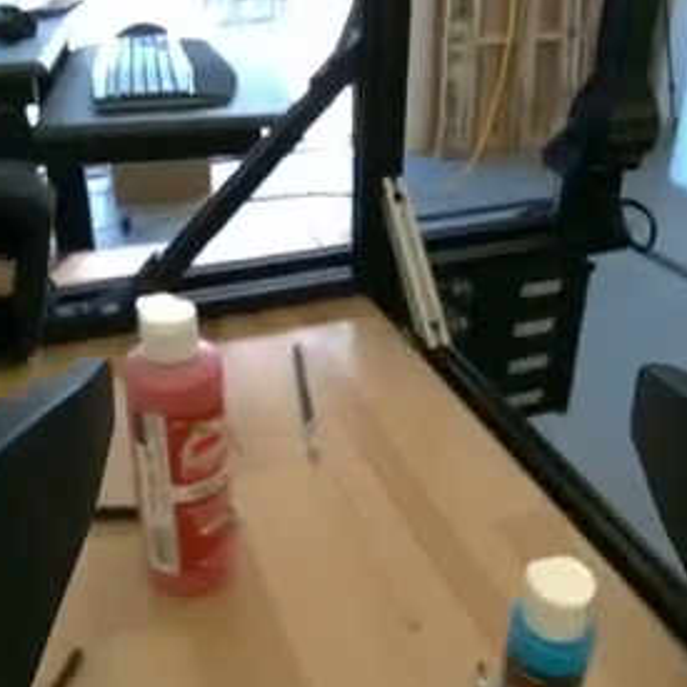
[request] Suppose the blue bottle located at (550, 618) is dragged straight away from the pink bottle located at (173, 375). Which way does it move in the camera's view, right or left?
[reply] right
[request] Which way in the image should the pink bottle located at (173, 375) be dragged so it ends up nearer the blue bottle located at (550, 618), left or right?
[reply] right
